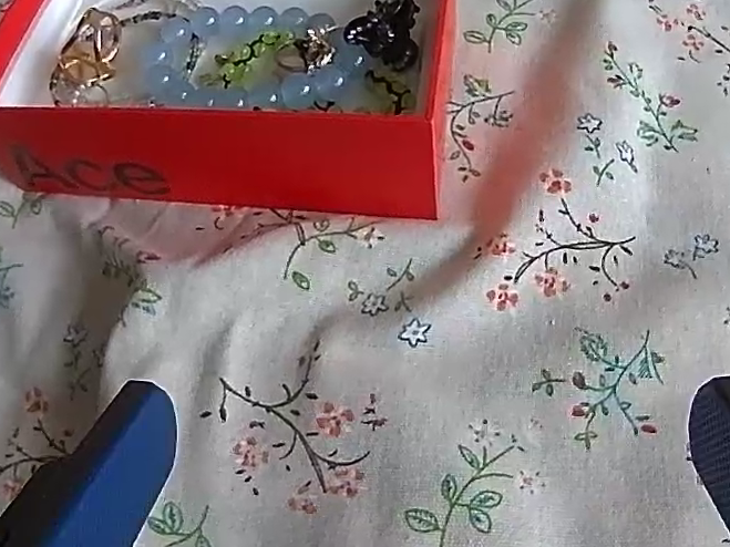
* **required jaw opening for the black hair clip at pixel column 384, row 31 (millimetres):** 23
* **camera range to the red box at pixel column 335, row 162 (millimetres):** 215
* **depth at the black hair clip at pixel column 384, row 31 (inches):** 8.6
